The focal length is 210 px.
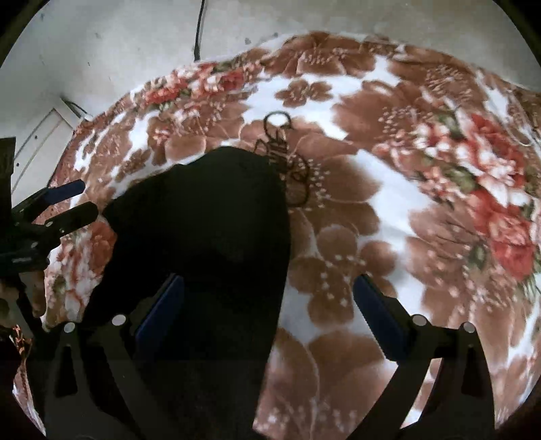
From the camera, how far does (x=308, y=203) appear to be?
0.653 feet

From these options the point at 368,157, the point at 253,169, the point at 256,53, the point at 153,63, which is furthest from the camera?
the point at 153,63

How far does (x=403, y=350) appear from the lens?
57 millimetres

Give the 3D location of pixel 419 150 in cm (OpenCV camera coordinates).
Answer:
(18.0, -8.5, 19.5)

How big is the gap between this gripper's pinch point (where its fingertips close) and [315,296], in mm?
49

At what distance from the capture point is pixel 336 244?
0.172m

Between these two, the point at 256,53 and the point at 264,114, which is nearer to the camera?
the point at 264,114

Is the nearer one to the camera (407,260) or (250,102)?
(407,260)

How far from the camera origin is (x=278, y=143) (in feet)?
0.807

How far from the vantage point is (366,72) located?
0.814 ft

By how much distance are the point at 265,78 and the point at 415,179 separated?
11.67 inches

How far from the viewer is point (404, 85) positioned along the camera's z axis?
0.731 feet

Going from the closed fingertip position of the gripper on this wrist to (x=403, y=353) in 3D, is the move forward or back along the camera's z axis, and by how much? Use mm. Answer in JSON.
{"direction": "back", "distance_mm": 74}

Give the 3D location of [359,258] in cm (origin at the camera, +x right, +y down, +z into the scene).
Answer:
(7.4, 3.1, 16.1)

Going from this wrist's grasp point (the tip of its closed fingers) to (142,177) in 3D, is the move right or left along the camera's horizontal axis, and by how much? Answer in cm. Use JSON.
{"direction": "left", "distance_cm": 19.8}

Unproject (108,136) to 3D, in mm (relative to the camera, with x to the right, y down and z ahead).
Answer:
(-421, -219, 385)

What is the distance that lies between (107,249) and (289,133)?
11.43 inches

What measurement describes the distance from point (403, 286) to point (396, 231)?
0.051 m

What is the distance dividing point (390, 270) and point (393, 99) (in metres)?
0.243

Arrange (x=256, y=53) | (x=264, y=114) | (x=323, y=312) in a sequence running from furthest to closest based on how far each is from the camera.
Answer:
1. (x=256, y=53)
2. (x=264, y=114)
3. (x=323, y=312)

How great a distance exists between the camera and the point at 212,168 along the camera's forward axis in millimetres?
181

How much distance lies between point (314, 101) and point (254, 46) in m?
0.244

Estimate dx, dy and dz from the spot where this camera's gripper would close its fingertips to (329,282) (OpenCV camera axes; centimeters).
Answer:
(4.6, 1.3, 2.8)

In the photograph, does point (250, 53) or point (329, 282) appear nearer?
point (329, 282)

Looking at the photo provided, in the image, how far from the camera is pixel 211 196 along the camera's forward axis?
0.161 metres

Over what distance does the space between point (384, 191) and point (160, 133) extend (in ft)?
1.175

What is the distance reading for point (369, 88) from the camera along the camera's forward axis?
0.240 metres
